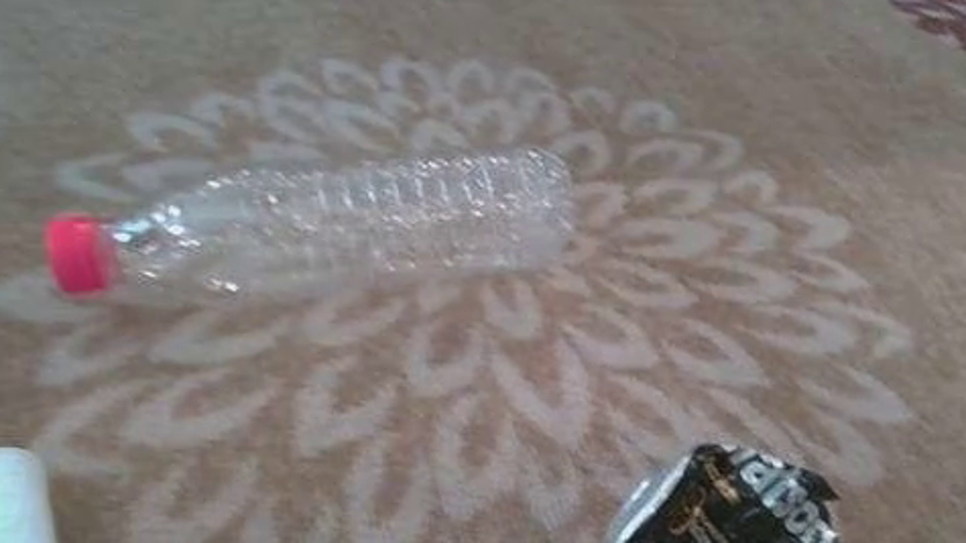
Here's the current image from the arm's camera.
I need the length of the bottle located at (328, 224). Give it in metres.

0.237 metres.

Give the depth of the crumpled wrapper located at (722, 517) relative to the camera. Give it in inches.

10.2 inches.

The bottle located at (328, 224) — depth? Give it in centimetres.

36.2 centimetres.

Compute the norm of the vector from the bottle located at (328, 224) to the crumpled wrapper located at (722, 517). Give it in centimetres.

21.9 centimetres.

